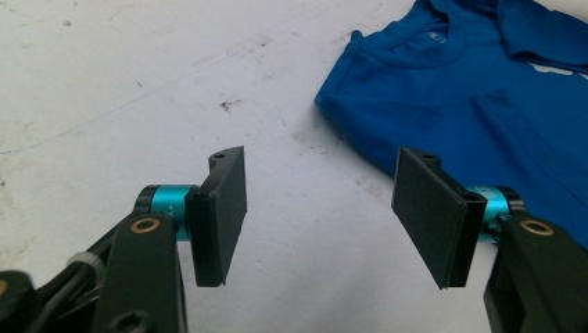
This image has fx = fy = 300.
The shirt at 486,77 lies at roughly 229 millimeters from the camera.
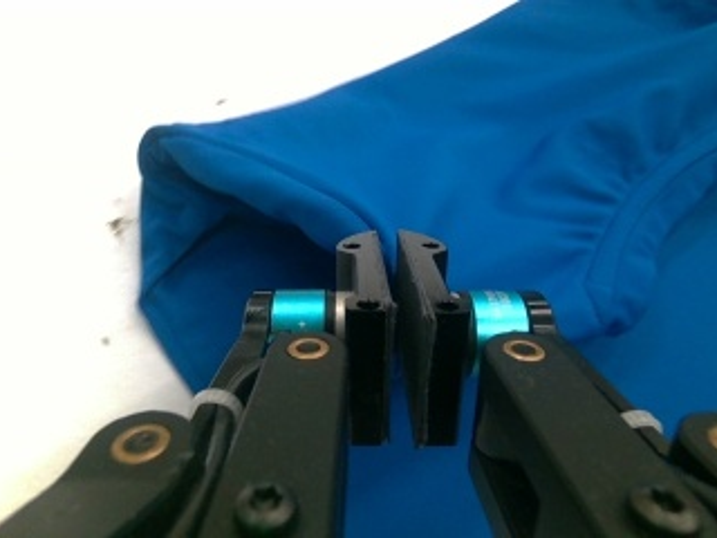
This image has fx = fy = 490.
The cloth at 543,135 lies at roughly 212 millimeters from the camera.
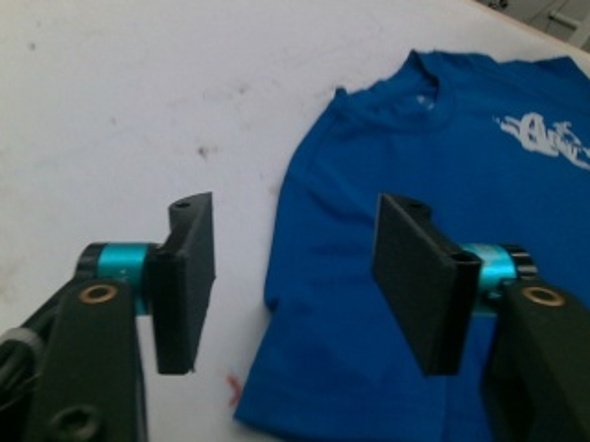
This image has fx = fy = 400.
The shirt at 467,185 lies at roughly 272 millimeters from the camera.
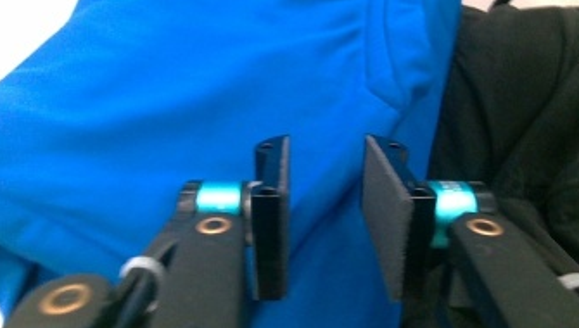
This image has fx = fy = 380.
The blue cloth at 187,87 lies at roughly 151 millimeters from the camera.
